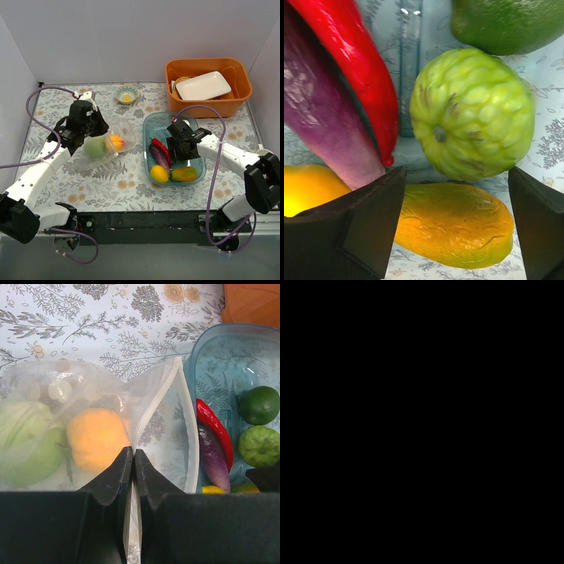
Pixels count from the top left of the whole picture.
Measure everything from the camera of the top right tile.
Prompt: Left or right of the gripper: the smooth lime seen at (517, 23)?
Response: right

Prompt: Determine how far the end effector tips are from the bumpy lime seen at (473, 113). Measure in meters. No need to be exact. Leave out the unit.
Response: 0.05

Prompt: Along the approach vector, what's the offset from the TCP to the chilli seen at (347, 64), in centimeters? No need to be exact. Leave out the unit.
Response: 4

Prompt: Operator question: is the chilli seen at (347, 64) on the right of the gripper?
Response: No

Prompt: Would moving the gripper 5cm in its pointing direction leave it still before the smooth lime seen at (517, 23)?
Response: No

